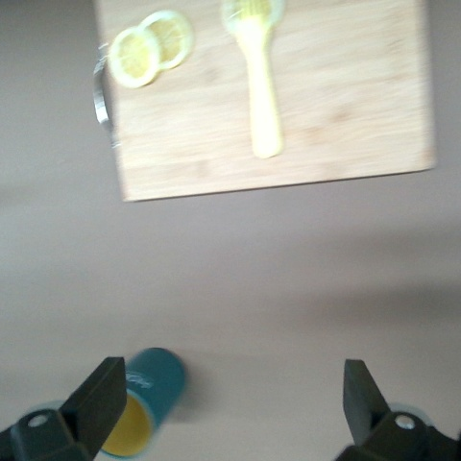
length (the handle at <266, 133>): 11.0 cm
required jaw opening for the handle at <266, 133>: 2.5 cm
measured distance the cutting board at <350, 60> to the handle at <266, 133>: 10.9 cm
